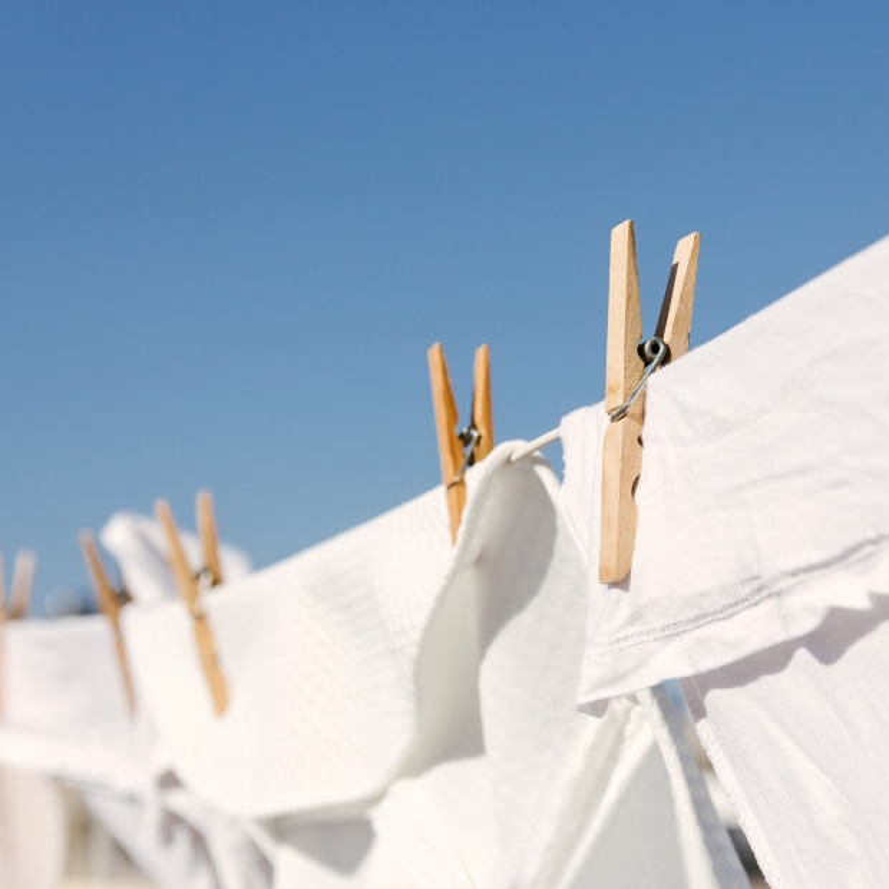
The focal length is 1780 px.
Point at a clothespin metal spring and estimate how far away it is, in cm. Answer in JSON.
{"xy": [651, 363], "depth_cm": 35.5}
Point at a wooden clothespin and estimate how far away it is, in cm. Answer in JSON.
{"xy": [633, 382], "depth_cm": 35.5}
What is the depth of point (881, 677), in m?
0.316
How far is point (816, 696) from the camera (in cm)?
32.8
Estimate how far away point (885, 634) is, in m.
0.314
